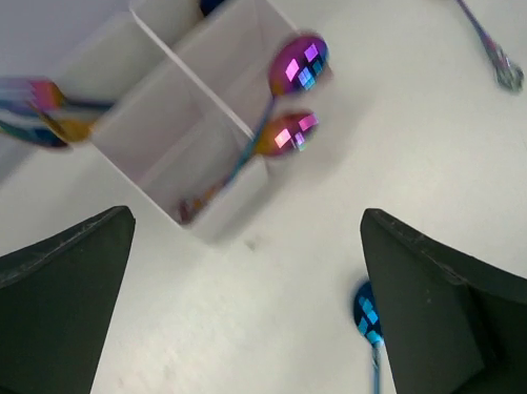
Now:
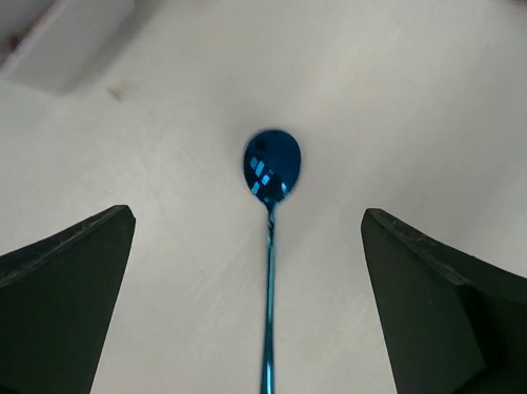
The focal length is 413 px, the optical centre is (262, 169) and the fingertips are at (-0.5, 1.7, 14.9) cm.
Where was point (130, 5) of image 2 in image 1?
[265, 184]
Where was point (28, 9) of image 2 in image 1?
[200, 183]
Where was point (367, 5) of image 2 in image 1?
[443, 181]
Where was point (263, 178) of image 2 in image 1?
[369, 314]
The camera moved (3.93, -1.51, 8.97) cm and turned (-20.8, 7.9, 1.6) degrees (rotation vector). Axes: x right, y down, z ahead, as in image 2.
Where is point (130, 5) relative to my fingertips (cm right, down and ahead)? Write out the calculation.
Same point in image 1: (265, 184)
Lens distortion: small
Without the rotation = (265, 184) rotated by (20.8, -7.9, -1.6) degrees = (204, 29)
Disparity in x = 204 - 130 = 74 px
Pixels from centre = 204 - 262 = -58 px
Depth = (focal length × move right - pixels from centre × move ahead) / disparity = (413 × 3.93 - (-58) × 8.97) / 74 = (1623.09 - (-520.26)) / 74 = 2143.35 / 74 = 29.0 cm
Right of the camera = (x - centre x) × depth / focal length = (130 - 262) × 29.0 / 413 = -9.3 cm
Down from the camera = (y - centre y) × depth / focal length = (5 - 169) × 29.0 / 413 = -11.5 cm
From the fingertips = (right, down, depth) - fingertips = (-9.3, -11.5, 29.0) - (-0.5, 1.7, 14.9) = (-8.8, -13.2, 14.1) cm
Between the fingers? no
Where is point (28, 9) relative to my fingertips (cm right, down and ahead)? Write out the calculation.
Same point in image 1: (200, 183)
Lens distortion: small
Without the rotation = (200, 183) rotated by (20.8, -7.9, -1.6) degrees = (132, 28)
Disparity in x = 132 - 28 = 104 px
Pixels from centre = 132 - 262 = -130 px
Depth = (focal length × move right - pixels from centre × move ahead) / disparity = (413 × 3.93 - (-130) × 8.97) / 104 = (1623.09 - (-1166.1)) / 104 = 2789.19 / 104 = 26.8 cm
Right of the camera ≈ -15.4 cm
Down from the camera ≈ -10.5 cm
From the fingertips = (right, down, depth) - fingertips = (-15.4, -10.5, 26.8) - (-0.5, 1.7, 14.9) = (-14.9, -12.2, 11.9) cm
Between the fingers? no
